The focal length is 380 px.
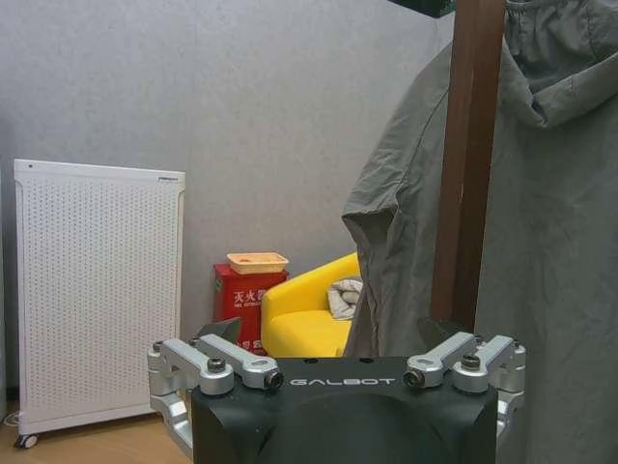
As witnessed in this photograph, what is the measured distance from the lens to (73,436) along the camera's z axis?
152.5 cm

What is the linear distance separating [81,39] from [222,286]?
4.165 ft

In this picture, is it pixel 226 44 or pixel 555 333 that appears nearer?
pixel 555 333

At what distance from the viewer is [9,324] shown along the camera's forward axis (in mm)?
1444

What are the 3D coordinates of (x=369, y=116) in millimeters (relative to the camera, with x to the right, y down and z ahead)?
(360, -747, 2338)

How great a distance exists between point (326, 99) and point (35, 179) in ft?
4.910

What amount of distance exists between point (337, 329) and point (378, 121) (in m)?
1.314

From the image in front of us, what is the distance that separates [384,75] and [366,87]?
0.156 meters

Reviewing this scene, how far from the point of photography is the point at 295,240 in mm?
2254

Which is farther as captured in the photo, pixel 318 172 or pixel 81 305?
pixel 318 172

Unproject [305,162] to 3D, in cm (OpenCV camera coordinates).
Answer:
(-3.0, -43.4, 220.6)

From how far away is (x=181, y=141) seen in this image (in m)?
1.892

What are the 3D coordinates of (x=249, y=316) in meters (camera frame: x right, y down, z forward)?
(-0.314, 0.405, 1.958)

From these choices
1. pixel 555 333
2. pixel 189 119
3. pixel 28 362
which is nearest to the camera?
pixel 555 333

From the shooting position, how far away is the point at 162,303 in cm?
160.3

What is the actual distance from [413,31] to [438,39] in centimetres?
18.5

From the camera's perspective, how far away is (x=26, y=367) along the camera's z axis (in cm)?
137.6

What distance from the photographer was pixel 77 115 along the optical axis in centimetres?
168.2

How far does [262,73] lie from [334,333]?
1.386 m

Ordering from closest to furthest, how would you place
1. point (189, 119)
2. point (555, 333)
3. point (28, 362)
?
point (555, 333) < point (28, 362) < point (189, 119)

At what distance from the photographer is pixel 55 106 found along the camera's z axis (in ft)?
5.381

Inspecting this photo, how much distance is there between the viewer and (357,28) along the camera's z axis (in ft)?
7.234
